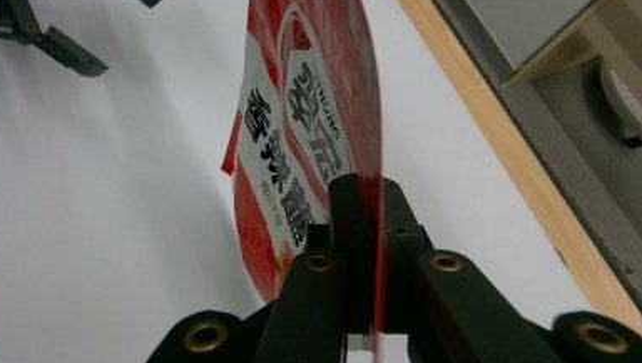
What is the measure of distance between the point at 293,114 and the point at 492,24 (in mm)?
1597

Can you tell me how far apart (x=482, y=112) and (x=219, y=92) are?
34.7 centimetres

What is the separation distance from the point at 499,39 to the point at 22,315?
64.81 inches

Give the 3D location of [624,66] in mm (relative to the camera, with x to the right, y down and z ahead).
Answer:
(974, -370, 1134)

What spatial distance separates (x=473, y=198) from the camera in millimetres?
402

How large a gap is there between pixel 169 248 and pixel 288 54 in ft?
0.72

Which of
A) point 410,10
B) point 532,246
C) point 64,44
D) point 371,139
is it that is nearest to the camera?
point 371,139

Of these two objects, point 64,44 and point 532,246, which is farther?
point 532,246

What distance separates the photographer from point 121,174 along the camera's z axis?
30.6cm

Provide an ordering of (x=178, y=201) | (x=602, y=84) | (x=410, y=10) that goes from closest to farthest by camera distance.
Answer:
(x=178, y=201) < (x=410, y=10) < (x=602, y=84)

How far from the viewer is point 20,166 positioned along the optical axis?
0.29m

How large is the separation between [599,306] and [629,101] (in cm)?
152.7

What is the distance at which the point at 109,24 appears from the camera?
362 millimetres

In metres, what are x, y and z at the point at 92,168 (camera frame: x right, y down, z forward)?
(-0.187, -0.011, 0.301)

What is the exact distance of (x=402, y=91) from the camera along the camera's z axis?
1.438 feet

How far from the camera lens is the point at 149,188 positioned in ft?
1.01

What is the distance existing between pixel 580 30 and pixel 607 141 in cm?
56.9

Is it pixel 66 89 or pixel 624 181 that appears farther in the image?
pixel 624 181

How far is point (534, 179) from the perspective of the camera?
18.42 inches

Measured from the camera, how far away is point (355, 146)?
0.09m

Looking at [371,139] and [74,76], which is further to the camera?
[74,76]

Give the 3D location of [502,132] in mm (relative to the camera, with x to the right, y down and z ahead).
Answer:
(247, -66, 487)

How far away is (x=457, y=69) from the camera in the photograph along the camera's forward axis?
514 mm
